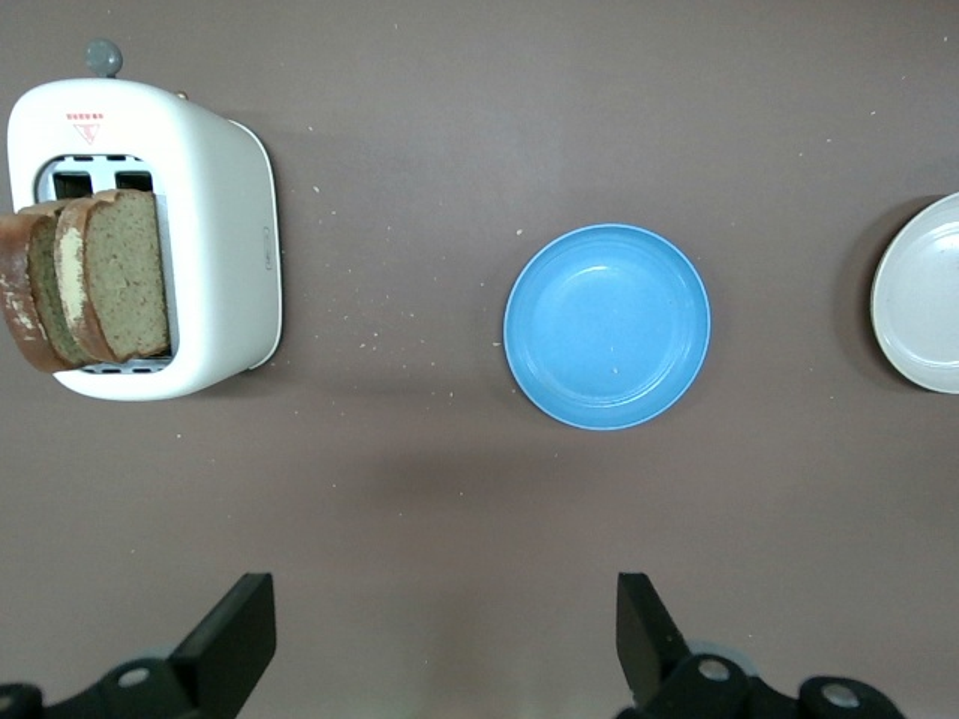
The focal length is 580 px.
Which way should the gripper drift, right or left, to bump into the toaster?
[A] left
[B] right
A
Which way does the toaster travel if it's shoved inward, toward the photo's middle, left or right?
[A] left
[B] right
B
